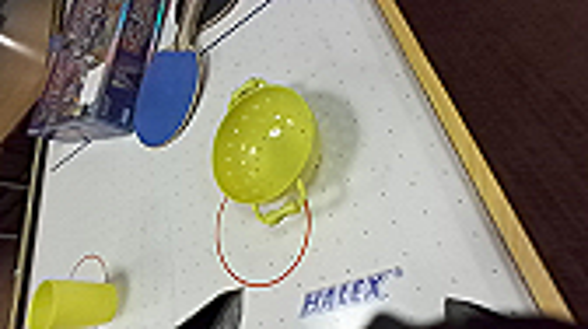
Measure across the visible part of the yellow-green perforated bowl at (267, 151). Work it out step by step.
Physical size ≈ 10.2 cm
Opposite edges: (215, 140), (307, 160)
Size in pixels = √((307 - 215)² + (160 - 140)²) = 94 px
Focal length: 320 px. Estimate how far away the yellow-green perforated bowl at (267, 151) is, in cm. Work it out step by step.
Distance from the camera = focal length · physical size / size in pixels = 320 · 10.2 / 94 = 34.7 cm
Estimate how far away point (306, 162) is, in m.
0.258
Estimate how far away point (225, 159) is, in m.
0.335
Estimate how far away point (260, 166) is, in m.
0.340
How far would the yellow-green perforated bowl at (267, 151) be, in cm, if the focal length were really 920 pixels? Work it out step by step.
Distance from the camera = focal length · physical size / size in pixels = 920 · 10.2 / 94 = 99.8 cm
